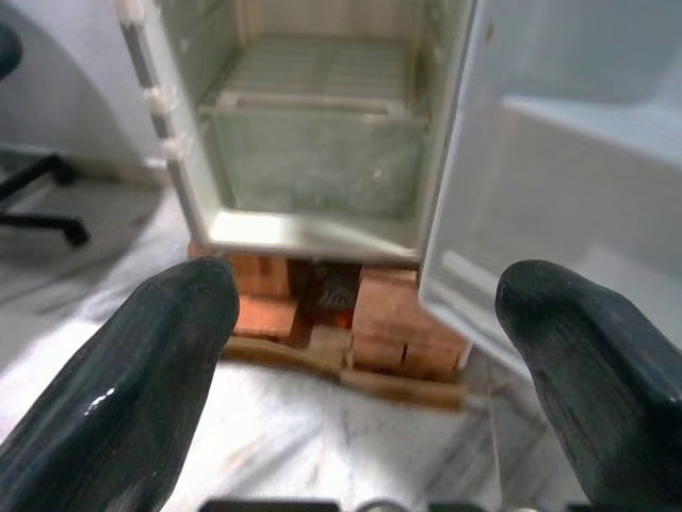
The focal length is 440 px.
As far as I can tell, the spot at pixel 387,98 is 68.0 centimeters from the camera.
The distance between the lens and the spot at pixel 153,306 is 7.0 centimeters.
Measured from the camera, the spot at pixel 315,153 is 75.0 centimeters away.
The z-distance from the camera to the spot at pixel 278,187 is 80.8 centimeters.
The distance between the camera and the spot at pixel 339,329 comes out to 93.8 centimeters.
The camera depth at the spot at pixel 512,128 is 41.5 centimeters.
The distance between the lens and the spot at pixel 264,353 is 87.1 centimeters.
